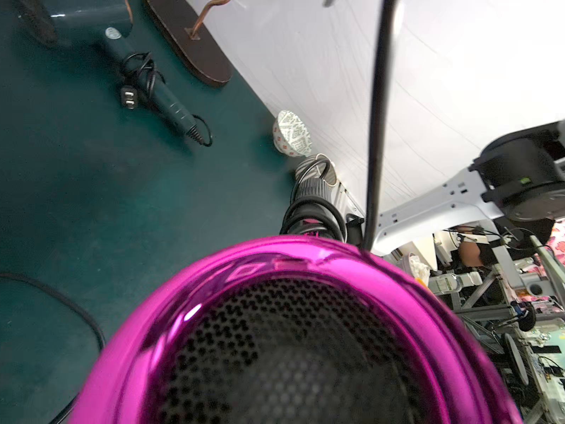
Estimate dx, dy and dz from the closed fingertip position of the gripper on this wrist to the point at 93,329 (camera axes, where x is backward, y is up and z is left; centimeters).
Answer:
(-16.4, -6.7, 20.2)

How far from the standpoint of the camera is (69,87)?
12.71 inches

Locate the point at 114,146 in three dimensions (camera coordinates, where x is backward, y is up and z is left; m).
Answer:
(-0.336, 0.086, 0.232)

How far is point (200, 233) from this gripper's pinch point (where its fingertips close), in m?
0.312

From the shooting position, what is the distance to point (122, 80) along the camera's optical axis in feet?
1.240

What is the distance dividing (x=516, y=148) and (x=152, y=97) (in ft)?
1.704

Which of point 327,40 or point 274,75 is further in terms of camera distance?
point 274,75

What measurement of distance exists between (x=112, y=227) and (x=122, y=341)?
0.962ft

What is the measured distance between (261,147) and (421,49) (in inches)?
15.91

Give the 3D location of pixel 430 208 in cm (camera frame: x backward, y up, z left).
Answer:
(-38.2, 0.6, -24.3)

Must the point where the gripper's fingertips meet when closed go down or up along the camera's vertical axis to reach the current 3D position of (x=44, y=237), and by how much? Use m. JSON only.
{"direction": "up", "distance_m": 0.023}

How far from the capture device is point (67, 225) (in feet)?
0.901

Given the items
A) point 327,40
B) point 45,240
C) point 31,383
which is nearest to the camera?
point 31,383

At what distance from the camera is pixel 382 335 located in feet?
0.239

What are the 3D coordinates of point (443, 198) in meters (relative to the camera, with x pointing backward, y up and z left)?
(-0.369, 0.021, -0.257)

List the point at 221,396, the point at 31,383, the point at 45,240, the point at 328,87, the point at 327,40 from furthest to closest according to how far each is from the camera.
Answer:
the point at 328,87 → the point at 327,40 → the point at 45,240 → the point at 31,383 → the point at 221,396

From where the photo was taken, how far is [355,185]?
29.96 inches

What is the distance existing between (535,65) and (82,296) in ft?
2.718

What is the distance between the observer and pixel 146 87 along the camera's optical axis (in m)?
0.358

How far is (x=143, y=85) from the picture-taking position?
0.358 meters

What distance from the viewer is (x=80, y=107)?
1.064 feet

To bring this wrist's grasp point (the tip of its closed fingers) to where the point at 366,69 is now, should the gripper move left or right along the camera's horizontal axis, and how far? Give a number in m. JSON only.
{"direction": "right", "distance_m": 0.199}

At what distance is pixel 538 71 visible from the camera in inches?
17.89

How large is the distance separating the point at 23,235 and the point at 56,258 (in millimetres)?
35

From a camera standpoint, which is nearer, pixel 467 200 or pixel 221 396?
pixel 221 396

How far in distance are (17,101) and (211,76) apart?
11.96 inches

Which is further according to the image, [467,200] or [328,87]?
[328,87]
